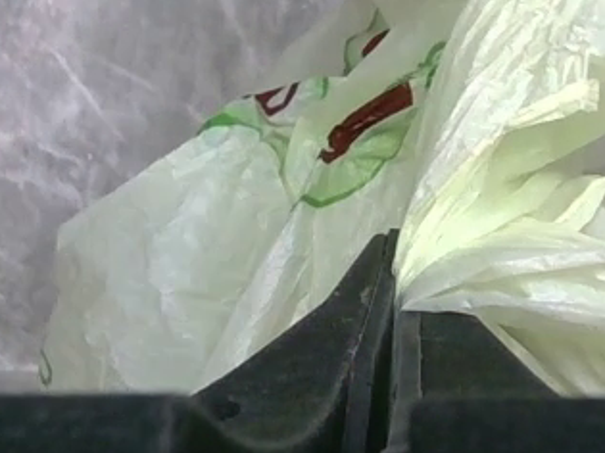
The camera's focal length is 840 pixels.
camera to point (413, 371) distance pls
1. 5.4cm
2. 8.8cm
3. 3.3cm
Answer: 2
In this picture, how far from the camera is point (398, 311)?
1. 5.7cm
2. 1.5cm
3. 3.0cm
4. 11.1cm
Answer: 4
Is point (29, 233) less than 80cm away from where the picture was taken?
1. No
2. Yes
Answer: 2
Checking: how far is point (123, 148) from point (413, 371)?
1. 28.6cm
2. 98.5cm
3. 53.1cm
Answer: 1
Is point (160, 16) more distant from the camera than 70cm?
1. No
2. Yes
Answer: 1
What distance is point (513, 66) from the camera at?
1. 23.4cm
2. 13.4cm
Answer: 2
